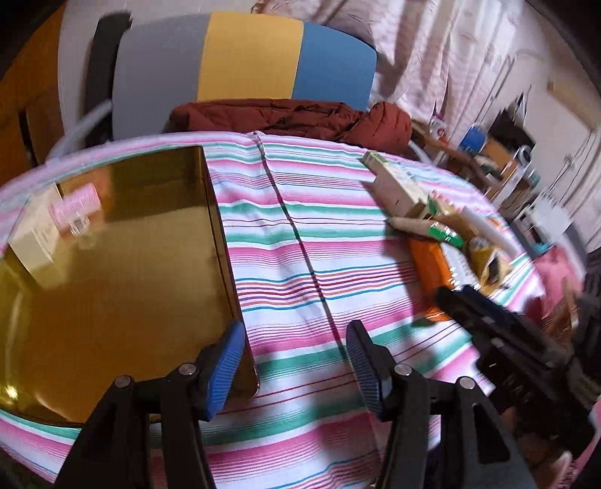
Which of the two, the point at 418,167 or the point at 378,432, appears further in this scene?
the point at 418,167

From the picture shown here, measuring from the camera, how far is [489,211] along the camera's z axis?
554mm

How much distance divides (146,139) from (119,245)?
26.8 centimetres

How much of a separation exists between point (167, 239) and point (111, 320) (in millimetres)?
105

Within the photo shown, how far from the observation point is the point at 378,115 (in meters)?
0.49

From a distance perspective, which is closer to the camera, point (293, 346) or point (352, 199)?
point (293, 346)

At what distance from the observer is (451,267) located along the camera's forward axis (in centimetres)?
21.3

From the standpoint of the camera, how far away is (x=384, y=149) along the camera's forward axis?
1.699 ft

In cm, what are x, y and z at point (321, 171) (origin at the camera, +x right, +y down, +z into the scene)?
(4.3, -15.1, 36.1)

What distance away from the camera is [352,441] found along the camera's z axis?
5.43 inches

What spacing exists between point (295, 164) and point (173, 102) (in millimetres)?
704

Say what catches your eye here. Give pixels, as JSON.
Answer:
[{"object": "pink packet", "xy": [76, 201]}, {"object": "cream box", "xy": [32, 237]}]

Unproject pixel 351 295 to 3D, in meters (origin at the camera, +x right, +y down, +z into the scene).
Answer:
(0.056, 0.032, 0.221)

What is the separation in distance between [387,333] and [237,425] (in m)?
0.16

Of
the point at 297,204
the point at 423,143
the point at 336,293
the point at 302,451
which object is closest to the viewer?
the point at 302,451

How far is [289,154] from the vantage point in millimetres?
370

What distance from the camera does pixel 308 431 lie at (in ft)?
0.46

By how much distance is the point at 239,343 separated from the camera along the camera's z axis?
0.10 meters
